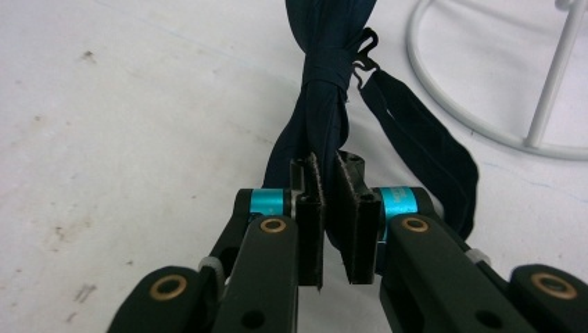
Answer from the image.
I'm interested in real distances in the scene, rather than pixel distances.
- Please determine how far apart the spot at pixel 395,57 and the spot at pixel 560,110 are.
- 8.2 cm.
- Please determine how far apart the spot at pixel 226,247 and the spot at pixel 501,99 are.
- 15.2 cm.
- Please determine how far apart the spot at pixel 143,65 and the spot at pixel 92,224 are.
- 9.5 cm.
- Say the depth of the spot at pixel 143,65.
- 17.7 cm.
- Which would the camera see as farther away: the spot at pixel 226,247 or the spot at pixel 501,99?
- The spot at pixel 501,99.
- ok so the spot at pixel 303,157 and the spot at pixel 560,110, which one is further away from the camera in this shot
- The spot at pixel 560,110.
